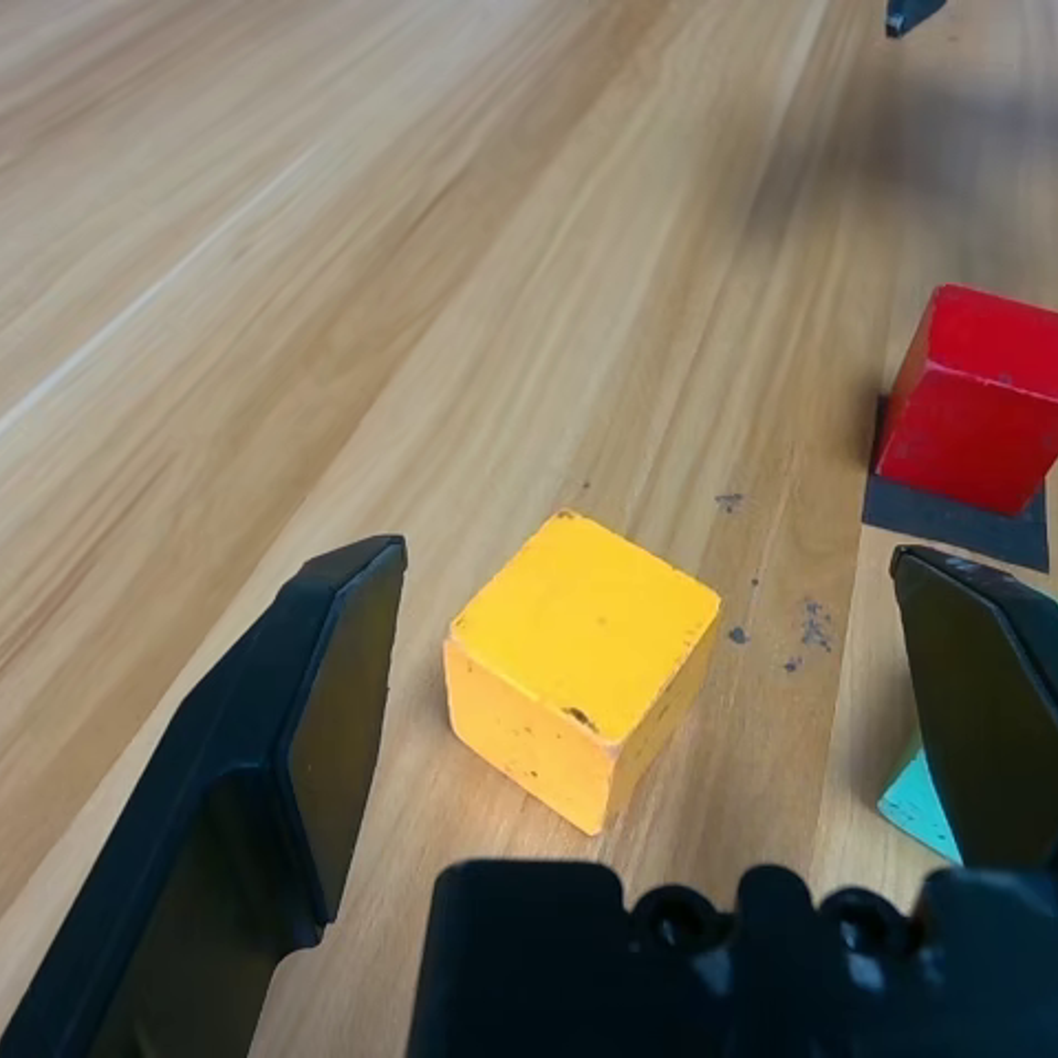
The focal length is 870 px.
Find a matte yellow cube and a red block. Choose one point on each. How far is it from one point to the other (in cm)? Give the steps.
Matte yellow cube: pixel (580, 651), depth ≈ 15.8 cm
Red block: pixel (986, 406), depth ≈ 22.4 cm
Difference in the image plane ≈ 11.7 cm
Depth difference = 22.4 - 15.8 = 6.6 cm
Straight-line distance = √(difference in the image plane² + depth difference²) = √(11.7² + 6.6²) = 13.4 cm
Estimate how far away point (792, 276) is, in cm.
31.6
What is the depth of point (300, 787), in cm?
7.9
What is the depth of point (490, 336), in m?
0.282
